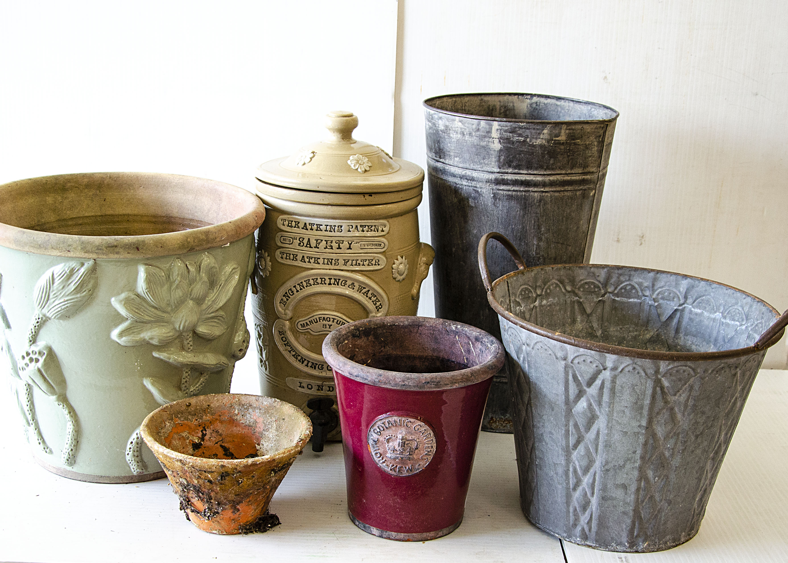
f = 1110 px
- distance camera to the burgundy glazed pot at (410, 419): 3.9 feet
- distance from the burgundy glazed pot at (410, 419) to the dark weathered zinc bucket at (511, 195): 1.1 feet
- depth to the dark weathered zinc bucket at (511, 195): 4.5 feet
- the filter lid distance from lens: 4.5 feet
- depth of the surface at (105, 348): 4.1 feet
- the surface at (632, 164) depth value: 5.3 feet
